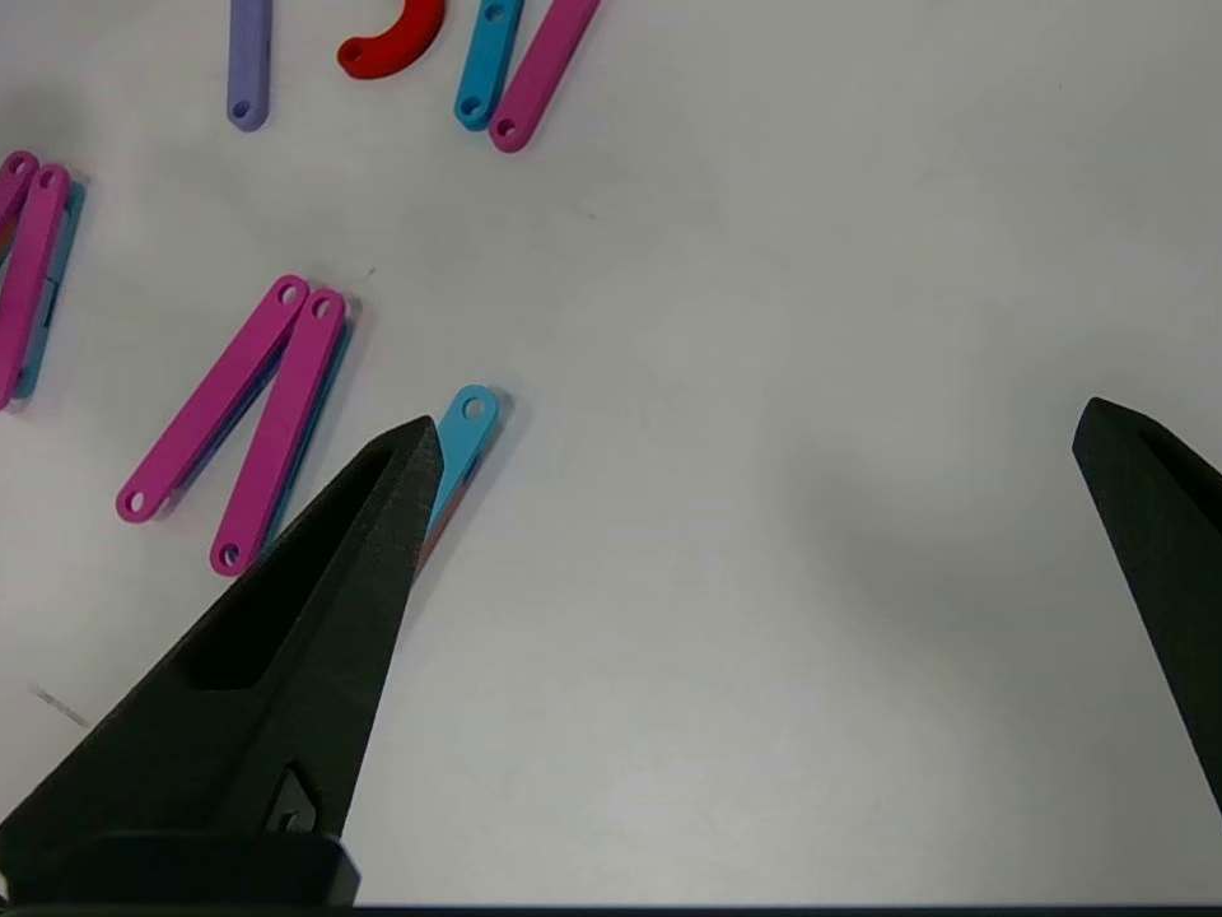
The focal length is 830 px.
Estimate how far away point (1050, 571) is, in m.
0.289
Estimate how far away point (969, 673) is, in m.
0.286
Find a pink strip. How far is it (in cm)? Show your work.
Position in the image: (301, 373)
Edge pixels: (227, 574), (333, 290)
Apparent size = √((333 − 227)² + (574 − 290)²) = 303 px
Real size ≈ 13.0 cm
Distance from the camera = focal length × real size / apparent size = 830 × 13.0 / 303 = 35.6 cm
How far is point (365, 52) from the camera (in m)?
0.397
